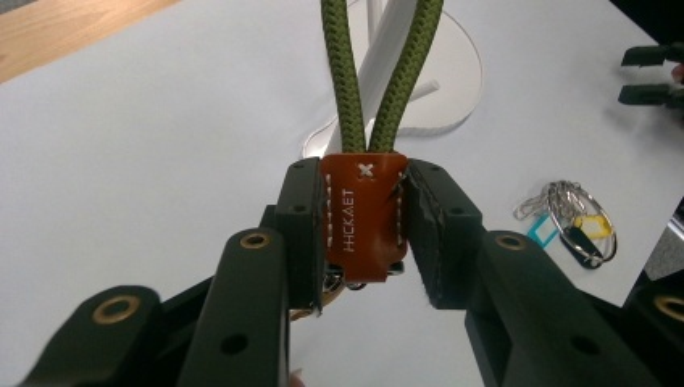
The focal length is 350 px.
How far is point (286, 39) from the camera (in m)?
0.345
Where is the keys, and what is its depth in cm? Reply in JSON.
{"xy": [568, 218], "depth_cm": 34.2}
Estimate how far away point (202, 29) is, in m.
0.328
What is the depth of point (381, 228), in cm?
9.6
